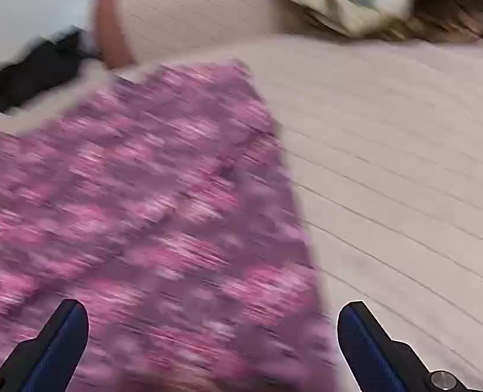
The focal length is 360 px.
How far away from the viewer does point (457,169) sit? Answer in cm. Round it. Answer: 31 cm
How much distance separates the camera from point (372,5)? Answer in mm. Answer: 475 mm
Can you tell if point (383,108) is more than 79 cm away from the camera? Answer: No
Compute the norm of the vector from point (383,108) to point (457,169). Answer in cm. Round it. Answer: 13 cm
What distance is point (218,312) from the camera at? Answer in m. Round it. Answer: 0.26 m
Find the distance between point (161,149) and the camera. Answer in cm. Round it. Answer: 43 cm
